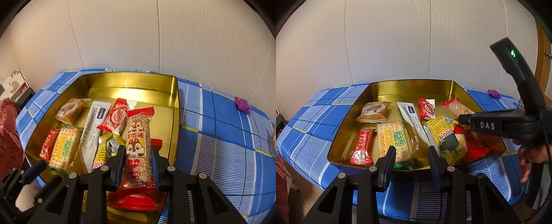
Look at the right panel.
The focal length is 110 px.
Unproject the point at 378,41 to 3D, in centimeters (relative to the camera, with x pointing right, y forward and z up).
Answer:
(-14.2, 34.2, 32.6)

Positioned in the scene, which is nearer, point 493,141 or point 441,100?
point 493,141

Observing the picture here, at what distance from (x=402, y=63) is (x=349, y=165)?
421 mm

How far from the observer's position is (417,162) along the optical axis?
0.526 ft

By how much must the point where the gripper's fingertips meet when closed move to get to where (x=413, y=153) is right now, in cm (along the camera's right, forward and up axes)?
(0.1, 2.3, -1.6)

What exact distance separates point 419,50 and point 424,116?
0.307 m

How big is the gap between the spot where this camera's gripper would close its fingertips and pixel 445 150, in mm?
57

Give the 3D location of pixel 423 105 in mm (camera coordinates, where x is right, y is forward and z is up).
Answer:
(28, 254, 34)

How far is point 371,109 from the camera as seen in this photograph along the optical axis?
227mm

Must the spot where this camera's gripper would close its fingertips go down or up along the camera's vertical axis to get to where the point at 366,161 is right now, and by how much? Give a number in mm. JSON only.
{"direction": "down", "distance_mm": 30}

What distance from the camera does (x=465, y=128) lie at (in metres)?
0.191

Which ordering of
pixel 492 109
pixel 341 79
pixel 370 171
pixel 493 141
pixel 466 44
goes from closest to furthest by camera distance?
pixel 370 171
pixel 493 141
pixel 492 109
pixel 466 44
pixel 341 79

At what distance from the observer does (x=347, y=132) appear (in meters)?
0.177

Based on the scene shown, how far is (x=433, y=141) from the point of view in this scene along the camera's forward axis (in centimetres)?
18.4

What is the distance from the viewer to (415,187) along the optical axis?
131 millimetres

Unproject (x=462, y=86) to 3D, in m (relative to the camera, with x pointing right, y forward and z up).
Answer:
(0.236, 0.445, 0.157)

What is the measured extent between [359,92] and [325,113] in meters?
0.157

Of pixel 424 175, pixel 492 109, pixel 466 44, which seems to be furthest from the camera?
pixel 466 44

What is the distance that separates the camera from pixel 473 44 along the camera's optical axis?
0.312 meters

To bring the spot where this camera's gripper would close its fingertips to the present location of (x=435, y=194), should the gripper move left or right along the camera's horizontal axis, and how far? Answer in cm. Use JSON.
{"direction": "right", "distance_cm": 3.4}

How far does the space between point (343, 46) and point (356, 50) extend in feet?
0.276

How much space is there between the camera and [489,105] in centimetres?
30.2

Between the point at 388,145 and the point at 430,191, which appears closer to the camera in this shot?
the point at 430,191

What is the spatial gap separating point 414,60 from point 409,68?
4.2cm

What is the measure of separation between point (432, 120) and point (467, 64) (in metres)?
0.358

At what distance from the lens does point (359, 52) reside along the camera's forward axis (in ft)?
1.209

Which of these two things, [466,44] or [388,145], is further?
[466,44]
